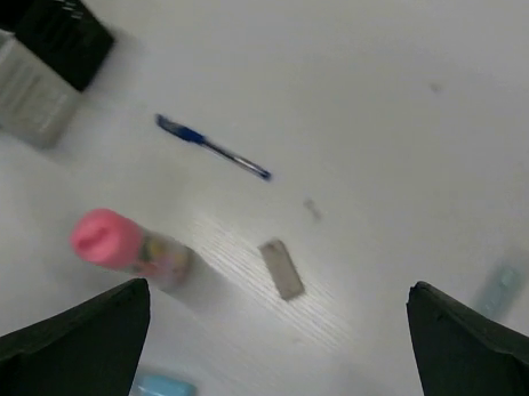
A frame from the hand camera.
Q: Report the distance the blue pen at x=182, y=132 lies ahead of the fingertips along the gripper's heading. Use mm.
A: About 303 mm.
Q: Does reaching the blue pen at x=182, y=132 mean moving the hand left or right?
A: Left.
